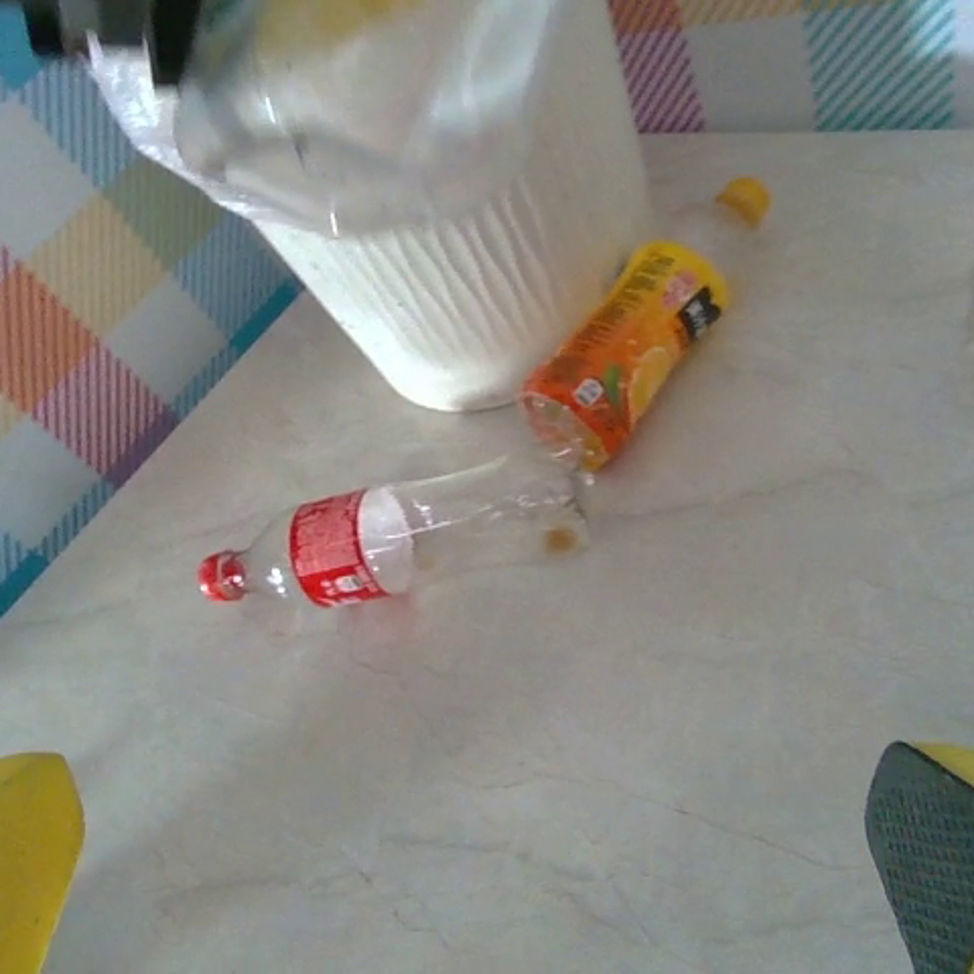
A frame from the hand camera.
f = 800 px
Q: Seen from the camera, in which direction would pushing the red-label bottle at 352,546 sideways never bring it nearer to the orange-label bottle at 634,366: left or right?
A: Left.
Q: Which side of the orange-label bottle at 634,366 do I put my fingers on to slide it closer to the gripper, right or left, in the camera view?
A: Right.
